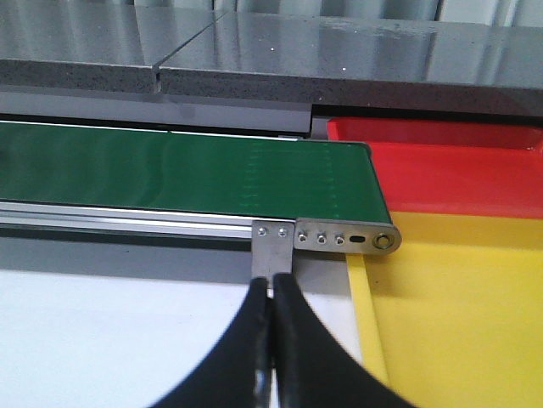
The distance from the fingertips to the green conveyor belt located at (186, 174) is 27.7 cm.
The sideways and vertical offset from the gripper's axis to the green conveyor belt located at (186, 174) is 7.9 cm left and 4.5 cm down.
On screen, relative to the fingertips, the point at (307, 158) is higher.
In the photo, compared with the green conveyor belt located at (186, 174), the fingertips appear lower.
